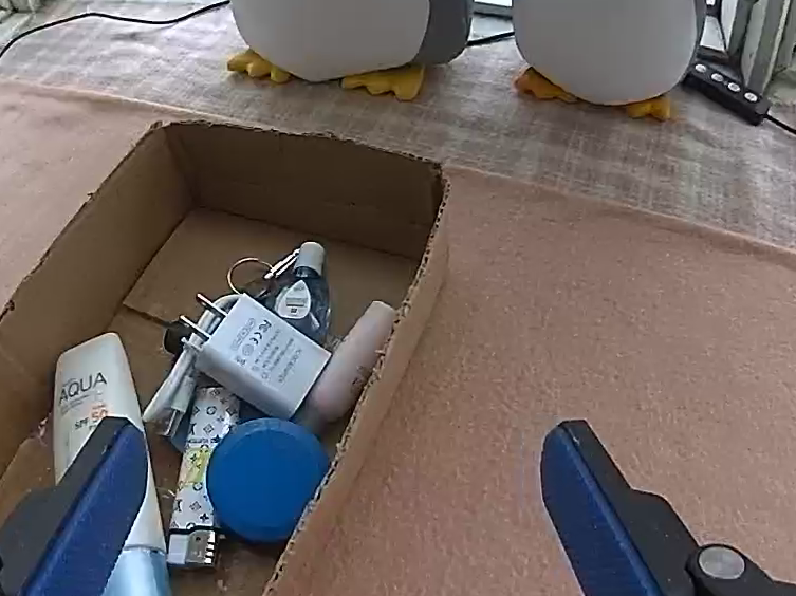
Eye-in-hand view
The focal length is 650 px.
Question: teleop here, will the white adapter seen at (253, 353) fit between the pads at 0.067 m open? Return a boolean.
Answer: true

